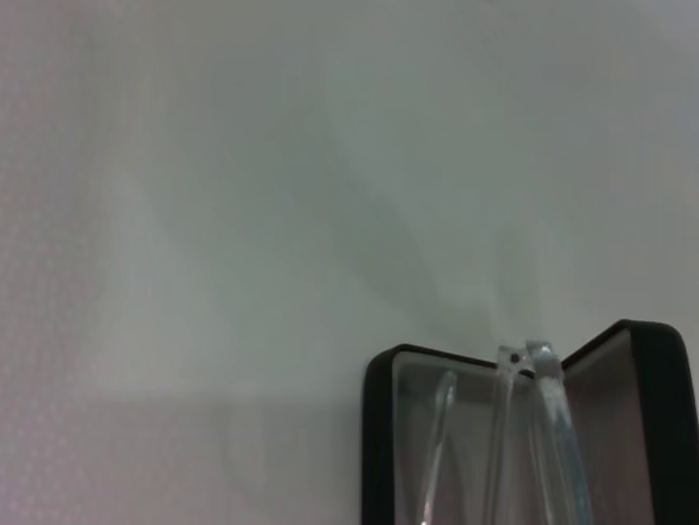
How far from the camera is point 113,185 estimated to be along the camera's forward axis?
0.761 ft

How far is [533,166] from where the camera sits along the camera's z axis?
31.0cm

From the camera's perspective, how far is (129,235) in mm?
230

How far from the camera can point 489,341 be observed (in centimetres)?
27.4

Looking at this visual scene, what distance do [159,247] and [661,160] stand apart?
22.9 centimetres

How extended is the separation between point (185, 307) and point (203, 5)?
10.1 centimetres

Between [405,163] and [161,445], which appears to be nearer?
[161,445]

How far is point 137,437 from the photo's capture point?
0.708ft

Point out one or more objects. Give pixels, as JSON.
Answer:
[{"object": "glasses", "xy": [548, 452]}, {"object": "case", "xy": [653, 452]}]

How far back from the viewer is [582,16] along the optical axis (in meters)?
0.351

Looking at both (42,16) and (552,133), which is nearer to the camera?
(42,16)

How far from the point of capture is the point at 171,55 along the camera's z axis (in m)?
0.252

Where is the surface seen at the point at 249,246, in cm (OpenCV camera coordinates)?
(-3.1, -0.5, 24.6)

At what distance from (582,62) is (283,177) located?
15.9 centimetres

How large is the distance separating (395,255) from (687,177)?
16.4cm

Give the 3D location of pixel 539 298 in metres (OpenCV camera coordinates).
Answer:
(0.070, 0.013, 0.292)

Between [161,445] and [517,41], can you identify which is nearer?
[161,445]

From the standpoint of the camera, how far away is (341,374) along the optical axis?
24.7 cm
